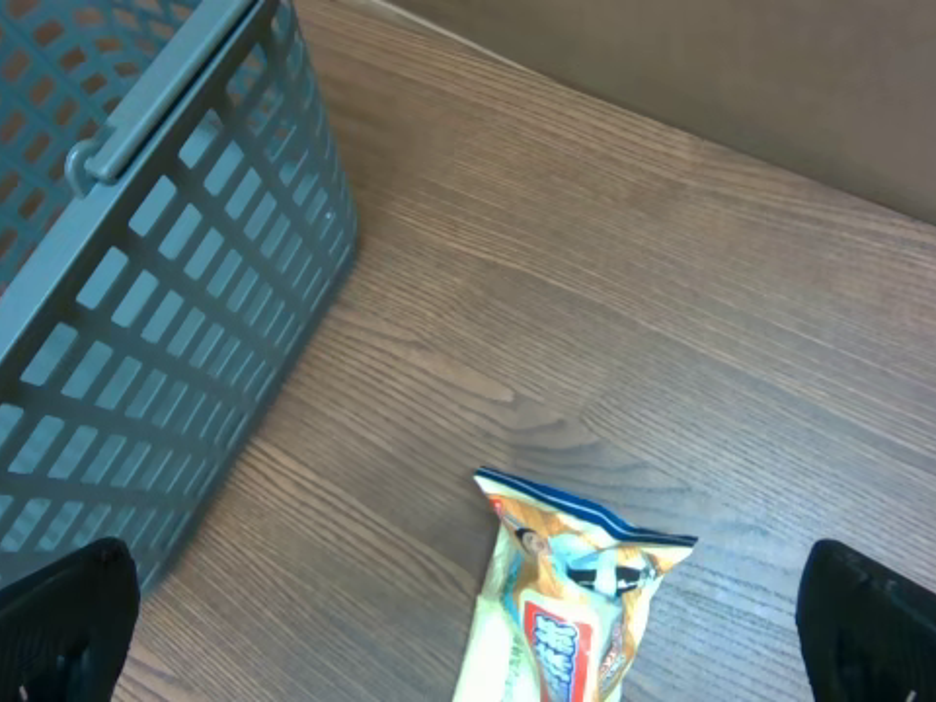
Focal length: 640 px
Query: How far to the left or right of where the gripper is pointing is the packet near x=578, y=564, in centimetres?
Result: Looks like 7.7 centimetres right.
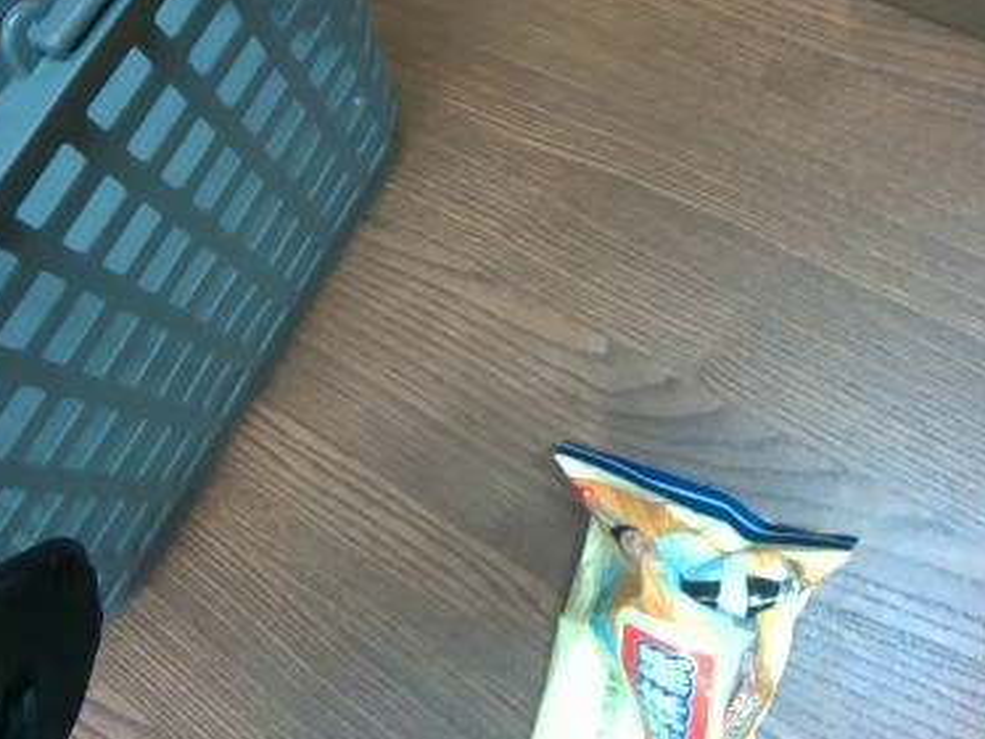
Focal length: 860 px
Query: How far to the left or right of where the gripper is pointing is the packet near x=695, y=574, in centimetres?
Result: Looks like 6.9 centimetres right.
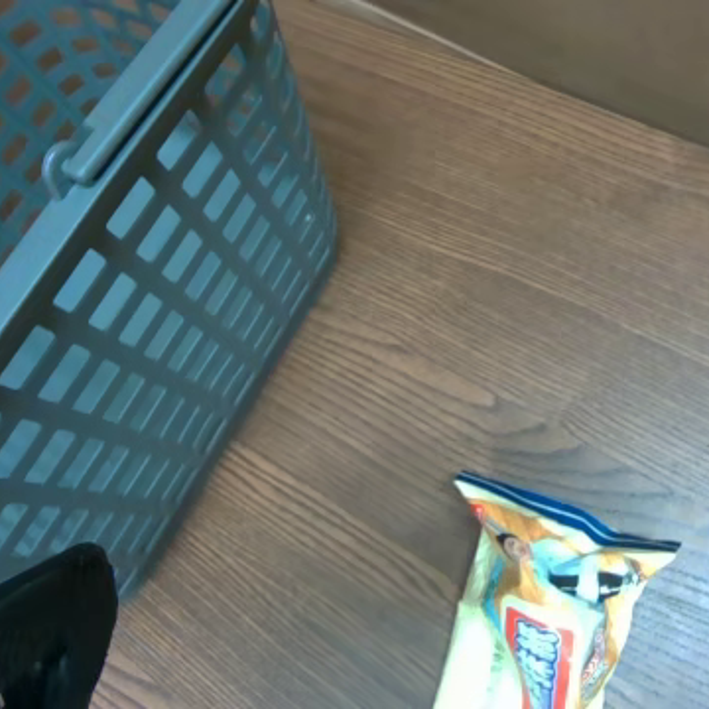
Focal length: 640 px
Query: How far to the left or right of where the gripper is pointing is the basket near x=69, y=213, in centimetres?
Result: Looks like 12.7 centimetres left.
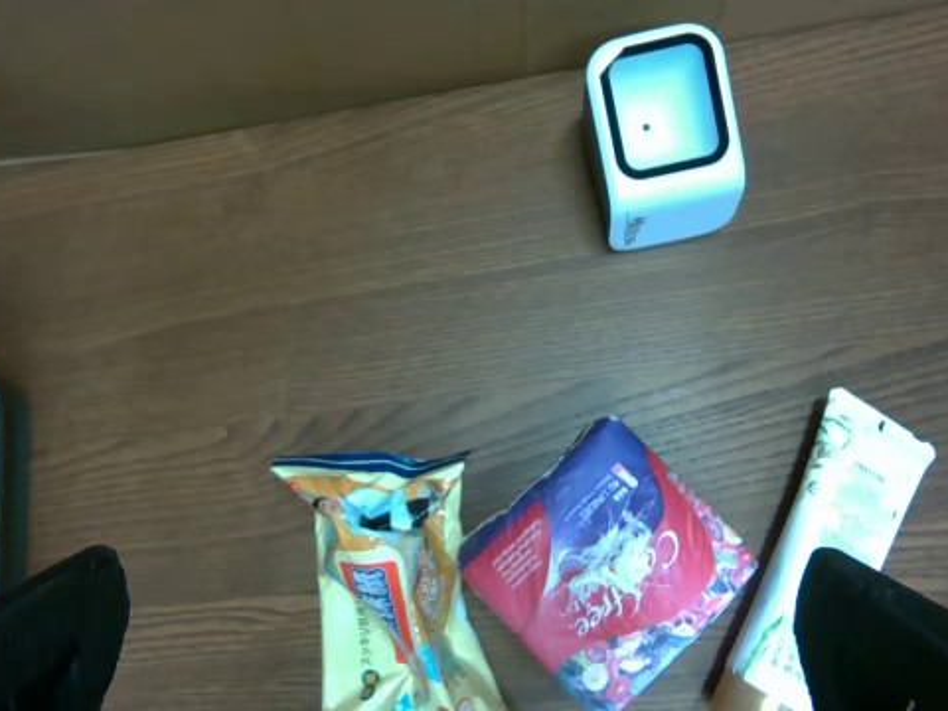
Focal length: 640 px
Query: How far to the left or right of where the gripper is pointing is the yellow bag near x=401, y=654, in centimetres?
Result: Looks like 3.0 centimetres left.
